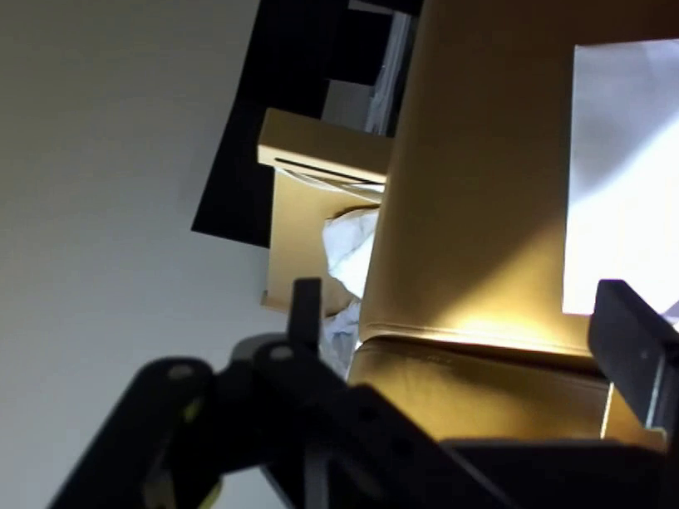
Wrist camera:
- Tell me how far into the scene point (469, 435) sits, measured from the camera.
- Roughly 49.2cm
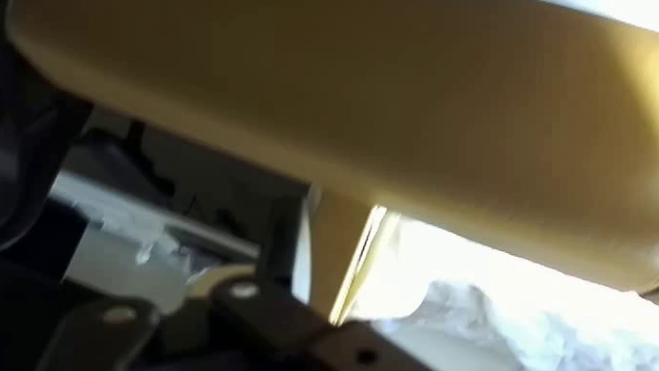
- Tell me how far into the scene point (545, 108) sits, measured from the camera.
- Roughly 49.9cm
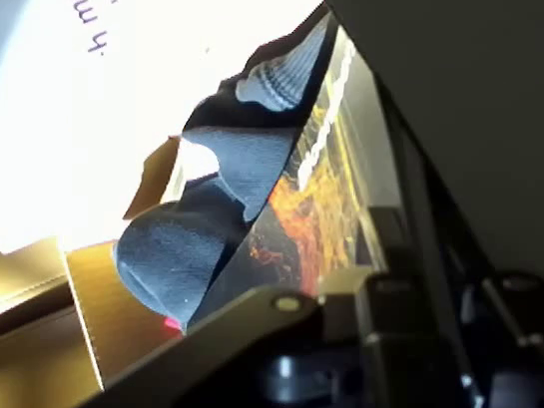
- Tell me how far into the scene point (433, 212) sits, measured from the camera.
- Roughly 15.9cm
